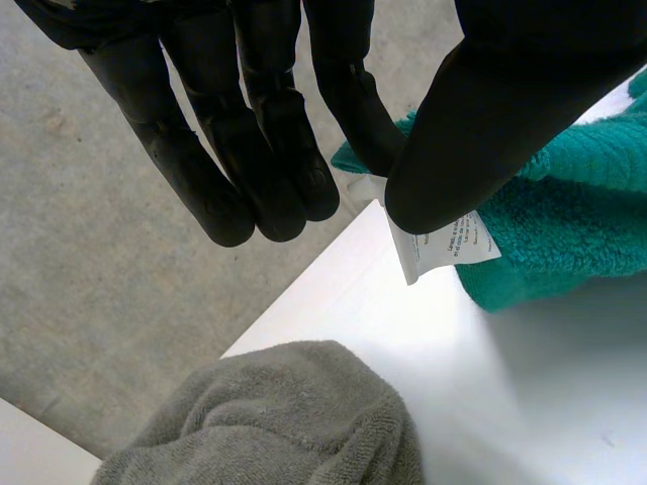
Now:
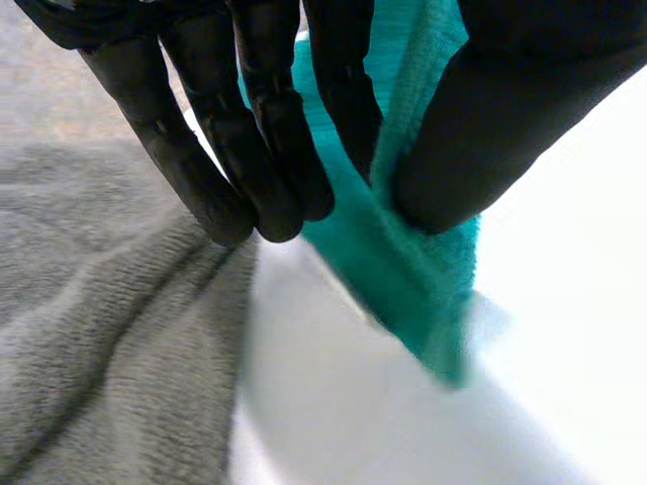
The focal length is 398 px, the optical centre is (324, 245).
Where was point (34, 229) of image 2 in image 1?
[267, 439]
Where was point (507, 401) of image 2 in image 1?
out of view
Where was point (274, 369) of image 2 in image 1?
out of view
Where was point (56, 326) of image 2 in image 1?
out of view
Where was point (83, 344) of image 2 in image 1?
out of view
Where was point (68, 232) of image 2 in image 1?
[289, 439]
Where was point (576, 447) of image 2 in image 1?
out of view
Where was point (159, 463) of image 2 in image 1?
out of view
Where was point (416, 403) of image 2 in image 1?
out of view
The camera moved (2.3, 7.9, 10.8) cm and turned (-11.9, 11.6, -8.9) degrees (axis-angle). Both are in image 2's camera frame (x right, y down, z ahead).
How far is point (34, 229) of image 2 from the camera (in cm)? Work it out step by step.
Same point in image 1: (267, 439)
Lens distortion: small
With the camera's turn undone = (267, 439) rotated by (11.9, -11.6, 8.9) degrees = (166, 336)
Shift in x = 166 − 34 = 132 px
Pixels from centre = 166 − 324 = -158 px
Depth = (focal length × move right − pixels from centre × move ahead) / shift = (398 × 2.3 − (-158) × 10.8) / 132 = (915.4 − (-1706.4)) / 132 = 2621.8 / 132 = 19.9 cm
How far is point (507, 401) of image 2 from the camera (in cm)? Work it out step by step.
Same point in image 1: out of view, so can't triangulate
Estimated depth ≈ 14.1 cm
